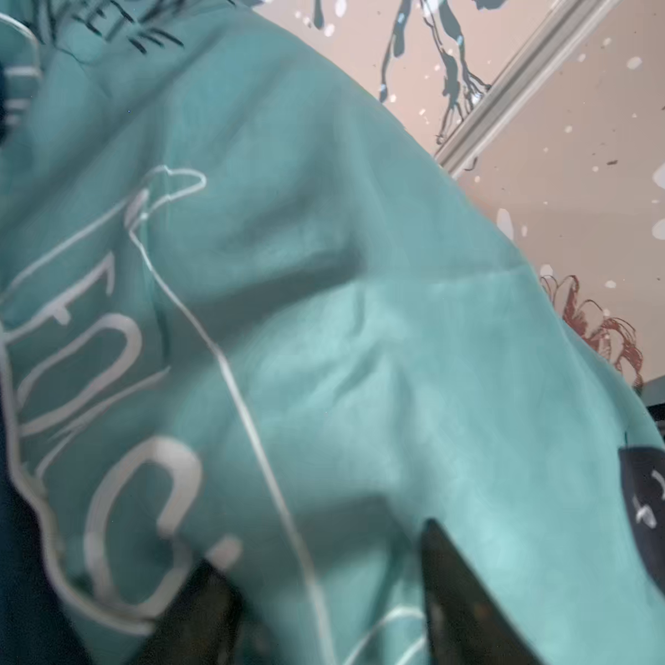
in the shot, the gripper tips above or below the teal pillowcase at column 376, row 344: Below
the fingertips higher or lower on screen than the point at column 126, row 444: Lower
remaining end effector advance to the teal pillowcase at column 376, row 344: 3 centimeters
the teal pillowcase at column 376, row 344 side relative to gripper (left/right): Right
